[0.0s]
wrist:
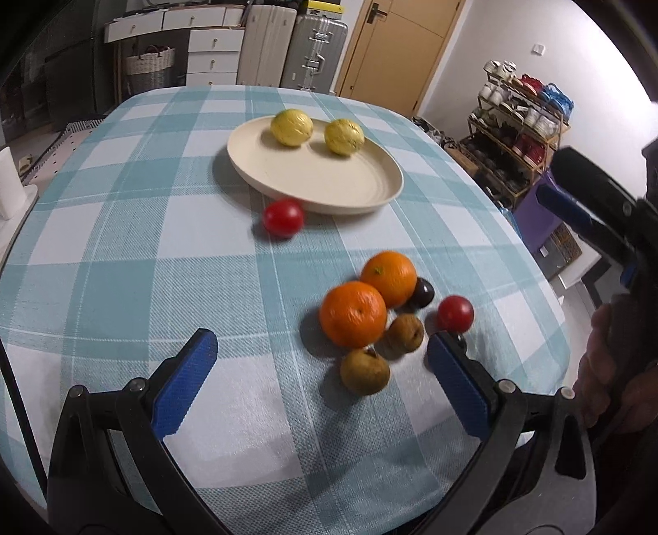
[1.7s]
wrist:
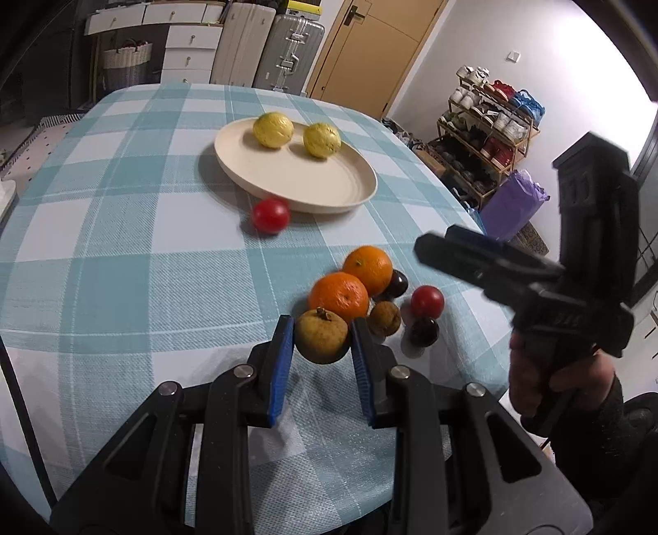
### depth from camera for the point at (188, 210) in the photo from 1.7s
0.224 meters

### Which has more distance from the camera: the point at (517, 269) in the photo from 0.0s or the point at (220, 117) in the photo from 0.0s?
the point at (220, 117) in the photo from 0.0s

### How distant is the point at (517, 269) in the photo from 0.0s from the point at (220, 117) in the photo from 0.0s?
0.559 meters

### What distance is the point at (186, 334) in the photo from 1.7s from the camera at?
0.154 meters

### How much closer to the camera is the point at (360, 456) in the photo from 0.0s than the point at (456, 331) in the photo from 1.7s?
0.124 meters

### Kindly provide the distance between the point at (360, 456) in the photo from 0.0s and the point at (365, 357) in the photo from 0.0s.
0.072 meters

